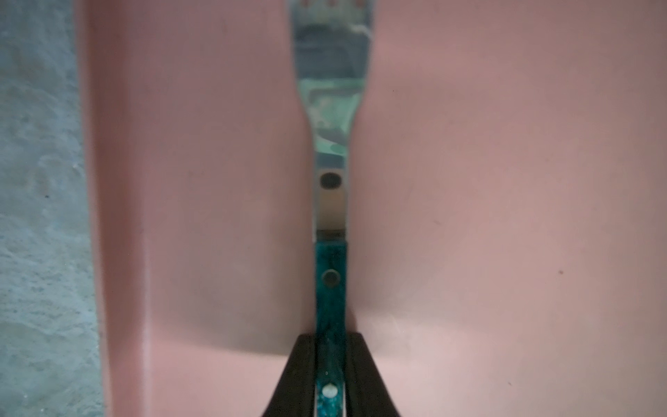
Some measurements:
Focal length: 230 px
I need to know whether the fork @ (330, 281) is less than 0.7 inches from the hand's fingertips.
no
